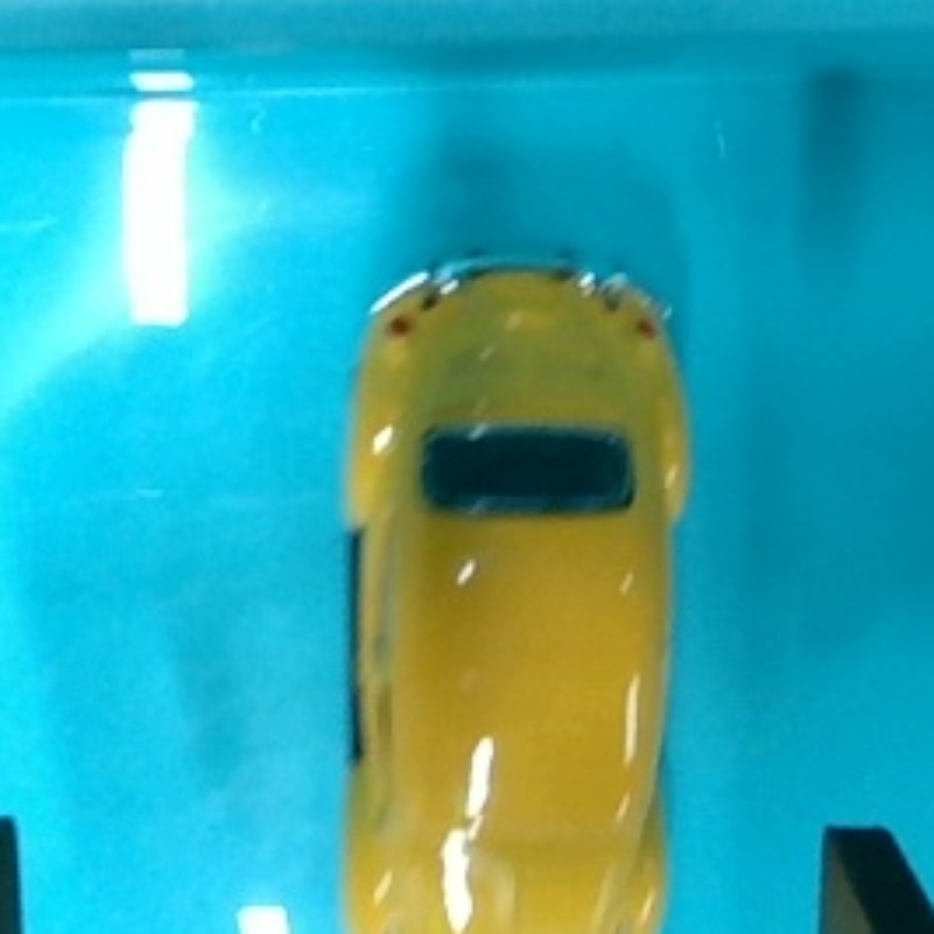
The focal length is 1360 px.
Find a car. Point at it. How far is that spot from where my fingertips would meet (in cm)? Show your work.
Where the fingertips would meet: pixel (426, 853), depth ≈ 16.4 cm
Car: pixel (508, 624), depth ≈ 15.6 cm
Forward = object depth − fingertip depth = 15.6 − 16.4 = -0.8 cm
Right of the fingertips ≈ 1.0 cm
Down from the fingertips ≈ -3.0 cm
Total distance = √(forward² + right² + down²) = √((-0.8)² + 1.0² + (-3.0)²) = 3.3 cm
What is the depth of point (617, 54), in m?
0.182
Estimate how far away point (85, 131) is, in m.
0.181
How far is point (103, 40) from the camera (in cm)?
17.8
